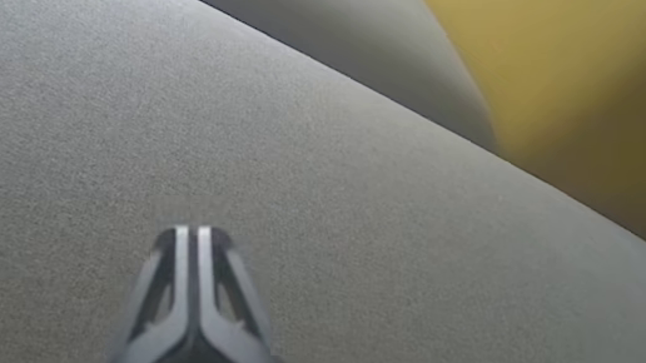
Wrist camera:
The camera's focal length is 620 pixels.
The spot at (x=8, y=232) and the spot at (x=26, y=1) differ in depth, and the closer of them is the spot at (x=8, y=232).
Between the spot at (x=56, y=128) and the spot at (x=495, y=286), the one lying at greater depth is the spot at (x=495, y=286).
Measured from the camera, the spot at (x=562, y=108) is 792 mm away.
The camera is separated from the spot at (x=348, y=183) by 368 mm.
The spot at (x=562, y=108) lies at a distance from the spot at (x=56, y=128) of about 670 mm.
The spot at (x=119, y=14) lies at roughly 361 mm from the camera.
